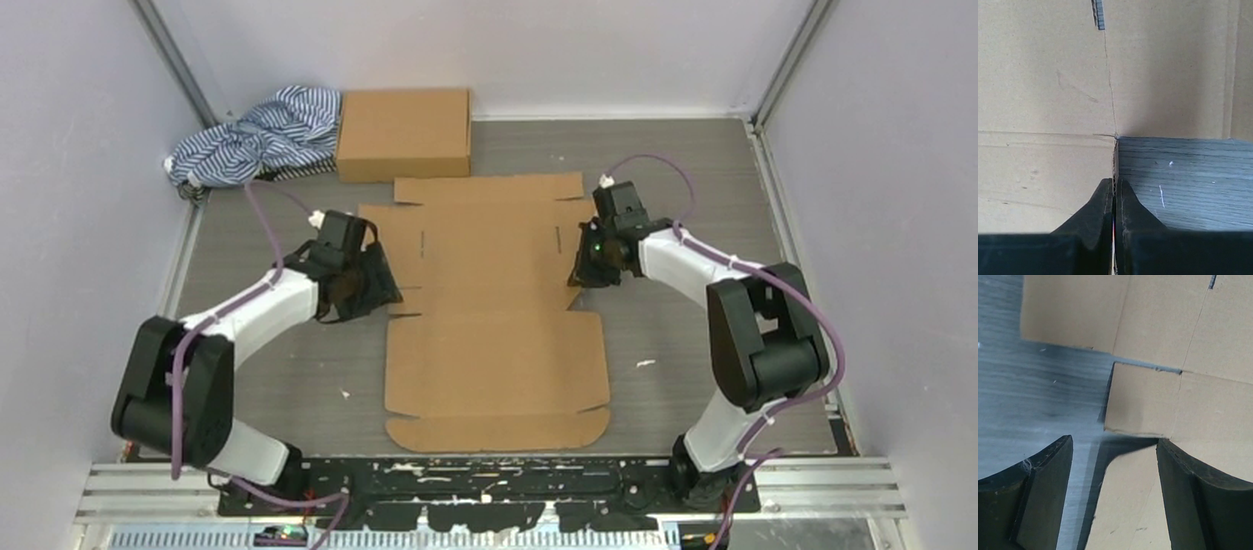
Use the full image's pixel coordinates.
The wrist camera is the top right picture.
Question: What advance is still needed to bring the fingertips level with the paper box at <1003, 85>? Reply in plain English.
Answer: Around 2.7 inches to go.

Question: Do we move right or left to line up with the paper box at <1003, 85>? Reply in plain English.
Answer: Going by the photo, left.

